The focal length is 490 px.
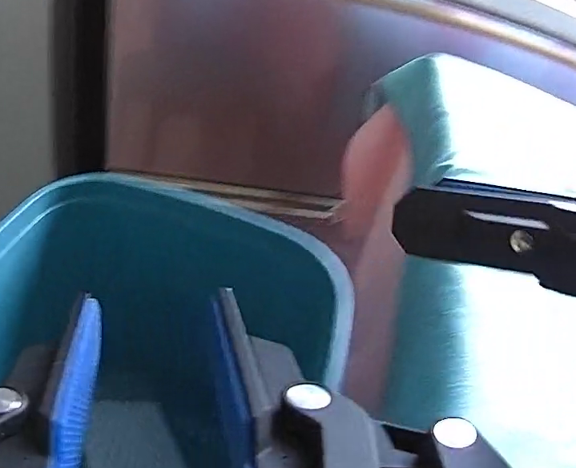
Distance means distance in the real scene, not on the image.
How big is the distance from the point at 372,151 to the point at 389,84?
0.239ft

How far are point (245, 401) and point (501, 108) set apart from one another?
13.72 inches

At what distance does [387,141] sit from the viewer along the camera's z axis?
0.479 m

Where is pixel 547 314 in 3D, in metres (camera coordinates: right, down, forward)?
(0.116, 0.037, 0.193)

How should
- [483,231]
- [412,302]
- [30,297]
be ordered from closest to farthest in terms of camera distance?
[483,231] < [412,302] < [30,297]

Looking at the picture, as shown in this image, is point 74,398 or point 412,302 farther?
point 412,302

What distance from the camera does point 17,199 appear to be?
0.543 m

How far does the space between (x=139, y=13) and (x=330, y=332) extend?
43.8 centimetres

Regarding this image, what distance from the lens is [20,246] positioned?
0.234 meters

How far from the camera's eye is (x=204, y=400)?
0.325 meters

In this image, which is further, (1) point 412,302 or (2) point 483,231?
(1) point 412,302

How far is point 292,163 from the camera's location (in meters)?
0.667

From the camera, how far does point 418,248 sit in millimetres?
123

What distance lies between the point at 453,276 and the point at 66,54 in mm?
473

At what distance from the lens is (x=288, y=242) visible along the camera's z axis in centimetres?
26.6

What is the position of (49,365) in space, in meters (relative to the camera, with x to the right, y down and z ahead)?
(-0.045, 0.027, 0.086)

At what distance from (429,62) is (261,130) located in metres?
0.263

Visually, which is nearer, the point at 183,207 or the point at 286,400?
the point at 286,400

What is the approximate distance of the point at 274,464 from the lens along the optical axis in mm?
74

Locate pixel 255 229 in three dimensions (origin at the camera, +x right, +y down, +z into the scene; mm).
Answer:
(-18, -2, 268)

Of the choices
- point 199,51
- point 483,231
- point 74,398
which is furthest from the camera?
point 199,51

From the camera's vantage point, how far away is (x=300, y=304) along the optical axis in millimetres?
272

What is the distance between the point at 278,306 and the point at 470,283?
116mm
